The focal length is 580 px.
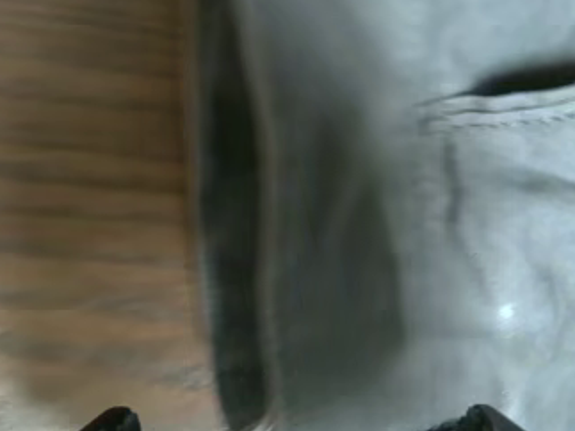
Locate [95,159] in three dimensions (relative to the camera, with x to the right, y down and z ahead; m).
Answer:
(-0.051, -0.015, 0.156)

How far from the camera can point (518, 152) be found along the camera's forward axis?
0.186 metres

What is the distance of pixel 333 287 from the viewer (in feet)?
0.551

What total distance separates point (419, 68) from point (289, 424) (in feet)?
0.371

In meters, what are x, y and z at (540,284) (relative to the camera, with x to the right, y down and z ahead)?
(0.083, 0.022, 0.186)

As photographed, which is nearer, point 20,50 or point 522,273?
point 20,50

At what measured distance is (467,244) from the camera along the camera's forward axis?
7.04 inches

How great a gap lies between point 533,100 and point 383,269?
0.077 metres

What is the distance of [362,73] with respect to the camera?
0.173 metres

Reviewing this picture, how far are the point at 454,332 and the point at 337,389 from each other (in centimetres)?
4.1

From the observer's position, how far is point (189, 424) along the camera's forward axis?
15.8 cm

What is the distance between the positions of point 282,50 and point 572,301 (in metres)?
0.125

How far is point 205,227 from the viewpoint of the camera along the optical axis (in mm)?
161

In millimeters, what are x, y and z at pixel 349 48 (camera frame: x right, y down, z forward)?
(19, -49, 172)

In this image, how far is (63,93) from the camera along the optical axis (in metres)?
0.155

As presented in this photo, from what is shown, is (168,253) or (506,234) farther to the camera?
(506,234)

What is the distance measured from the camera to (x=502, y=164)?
184 millimetres

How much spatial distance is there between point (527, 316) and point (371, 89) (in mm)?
89

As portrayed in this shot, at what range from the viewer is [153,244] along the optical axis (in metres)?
0.158

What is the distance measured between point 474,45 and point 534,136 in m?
0.036

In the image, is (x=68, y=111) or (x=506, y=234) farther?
(x=506, y=234)
